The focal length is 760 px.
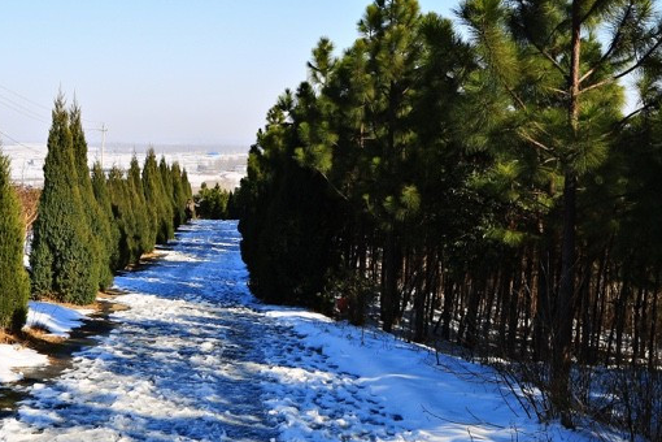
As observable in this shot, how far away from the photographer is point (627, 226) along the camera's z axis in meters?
10.3

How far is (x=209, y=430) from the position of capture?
7.51 m

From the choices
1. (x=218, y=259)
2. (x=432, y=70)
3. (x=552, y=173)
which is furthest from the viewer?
(x=218, y=259)

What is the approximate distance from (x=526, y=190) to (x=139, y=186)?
25.3 m

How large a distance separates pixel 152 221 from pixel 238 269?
6900mm

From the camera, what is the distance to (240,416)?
815cm

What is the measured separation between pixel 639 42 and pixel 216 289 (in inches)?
596

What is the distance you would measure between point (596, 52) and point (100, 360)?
25.3 feet

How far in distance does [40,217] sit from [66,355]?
5.61m

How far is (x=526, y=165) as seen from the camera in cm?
913

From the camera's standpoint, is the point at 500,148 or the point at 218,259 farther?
the point at 218,259

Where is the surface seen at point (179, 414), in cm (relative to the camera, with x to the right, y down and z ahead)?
(-162, 202, 808)

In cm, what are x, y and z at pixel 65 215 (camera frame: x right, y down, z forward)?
(-578, -12, 1592)

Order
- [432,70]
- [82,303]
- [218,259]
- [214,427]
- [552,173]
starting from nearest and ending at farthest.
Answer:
[214,427] → [552,173] → [432,70] → [82,303] → [218,259]

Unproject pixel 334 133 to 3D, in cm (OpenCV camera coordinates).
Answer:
(1, -198, 1705)

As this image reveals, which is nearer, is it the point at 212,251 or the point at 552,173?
the point at 552,173

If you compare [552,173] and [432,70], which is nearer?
[552,173]

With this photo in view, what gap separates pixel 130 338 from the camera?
1283 cm

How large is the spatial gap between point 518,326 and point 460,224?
7.35 meters

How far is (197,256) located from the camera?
115 feet

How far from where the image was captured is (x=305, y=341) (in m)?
13.4

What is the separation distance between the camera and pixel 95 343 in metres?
12.2

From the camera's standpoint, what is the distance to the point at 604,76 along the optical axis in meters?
9.75
